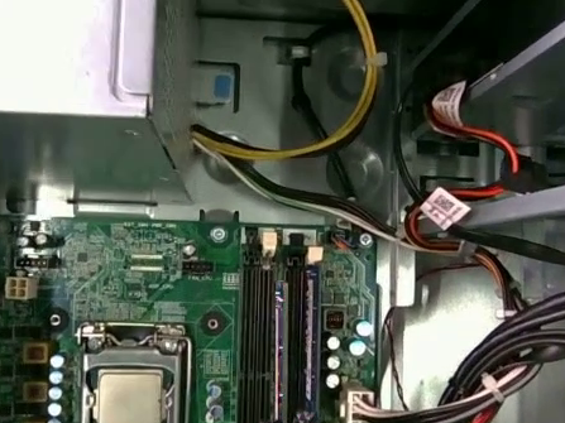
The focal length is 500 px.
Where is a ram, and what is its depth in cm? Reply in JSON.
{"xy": [281, 341], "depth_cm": 23.8}
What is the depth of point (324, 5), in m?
0.243
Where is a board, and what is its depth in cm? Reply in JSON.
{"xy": [143, 270], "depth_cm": 24.2}
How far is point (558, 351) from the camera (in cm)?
18.7
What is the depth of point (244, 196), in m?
0.256
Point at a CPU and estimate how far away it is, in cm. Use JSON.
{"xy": [132, 403], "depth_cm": 23.3}
